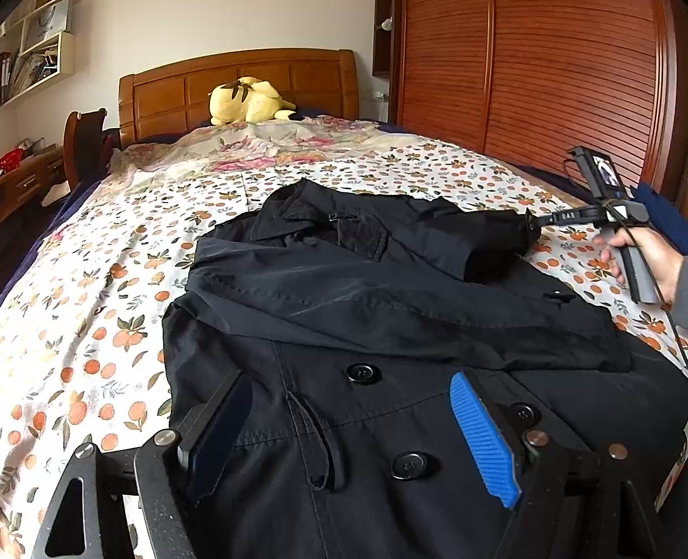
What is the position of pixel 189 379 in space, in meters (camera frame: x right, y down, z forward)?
(-0.126, 0.079, 0.218)

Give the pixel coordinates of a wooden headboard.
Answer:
[238,65]

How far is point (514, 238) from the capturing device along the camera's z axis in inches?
14.65

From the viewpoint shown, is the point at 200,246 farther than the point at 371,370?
Yes

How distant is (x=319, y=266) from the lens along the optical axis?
0.367 meters

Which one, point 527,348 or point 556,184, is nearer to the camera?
point 527,348

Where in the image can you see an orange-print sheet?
(83, 336)

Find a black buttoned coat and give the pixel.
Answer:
(384, 311)

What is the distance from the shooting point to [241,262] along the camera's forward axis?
36.1 cm

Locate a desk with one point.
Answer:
(2, 186)

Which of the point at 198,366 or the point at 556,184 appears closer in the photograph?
the point at 198,366

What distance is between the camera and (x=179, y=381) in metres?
0.216

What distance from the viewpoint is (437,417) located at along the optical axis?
7.51 inches

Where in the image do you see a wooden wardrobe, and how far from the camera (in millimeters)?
(535, 60), 683 millimeters

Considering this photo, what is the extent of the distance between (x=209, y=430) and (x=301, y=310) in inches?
8.86

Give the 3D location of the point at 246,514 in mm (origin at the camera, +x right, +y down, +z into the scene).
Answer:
(-55, 129, 129)

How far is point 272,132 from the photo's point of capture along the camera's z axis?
4.044ft

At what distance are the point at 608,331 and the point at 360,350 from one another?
26.5 cm

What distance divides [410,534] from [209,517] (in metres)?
0.111

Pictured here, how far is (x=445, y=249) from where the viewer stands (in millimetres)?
349

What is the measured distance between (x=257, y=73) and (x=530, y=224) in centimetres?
169.6

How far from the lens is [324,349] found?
262 millimetres
